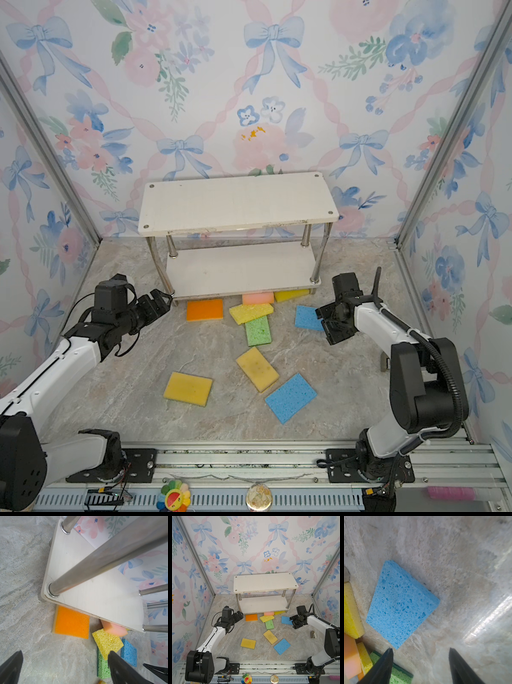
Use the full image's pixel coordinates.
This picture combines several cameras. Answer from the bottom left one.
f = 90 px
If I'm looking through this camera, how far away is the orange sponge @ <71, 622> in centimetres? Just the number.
25.1
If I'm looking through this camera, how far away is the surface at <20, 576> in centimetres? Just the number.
19.3
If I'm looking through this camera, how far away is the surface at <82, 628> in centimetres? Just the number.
27.6
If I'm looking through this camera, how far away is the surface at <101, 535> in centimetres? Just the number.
42.5
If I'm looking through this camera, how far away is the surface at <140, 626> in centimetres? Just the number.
45.8
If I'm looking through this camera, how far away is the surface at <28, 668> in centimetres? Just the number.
17.2
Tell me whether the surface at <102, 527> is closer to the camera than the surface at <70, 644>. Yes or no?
no
